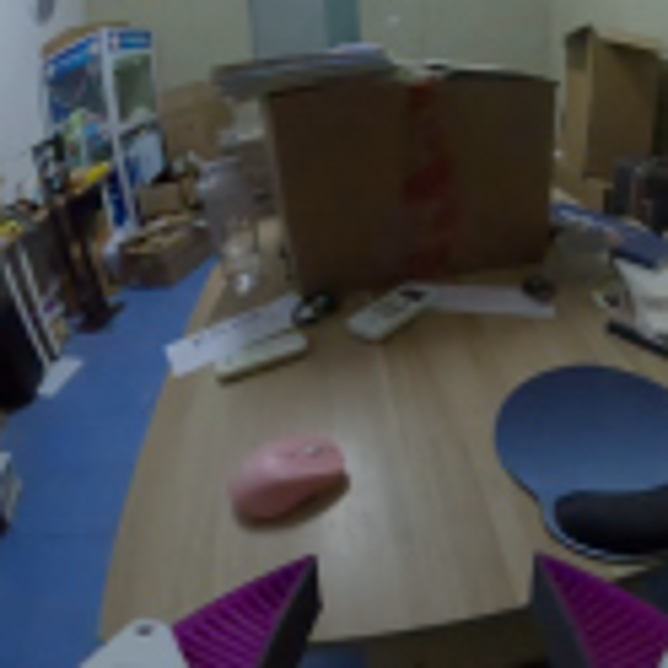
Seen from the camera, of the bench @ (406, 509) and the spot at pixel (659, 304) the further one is the spot at pixel (659, 304).
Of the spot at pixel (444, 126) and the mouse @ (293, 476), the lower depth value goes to the mouse @ (293, 476).
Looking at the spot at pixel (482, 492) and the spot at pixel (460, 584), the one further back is the spot at pixel (482, 492).
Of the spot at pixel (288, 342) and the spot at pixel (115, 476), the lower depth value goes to the spot at pixel (288, 342).
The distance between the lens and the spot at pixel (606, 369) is 47.2 centimeters.
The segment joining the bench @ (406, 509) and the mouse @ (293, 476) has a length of 9.9 centimeters.
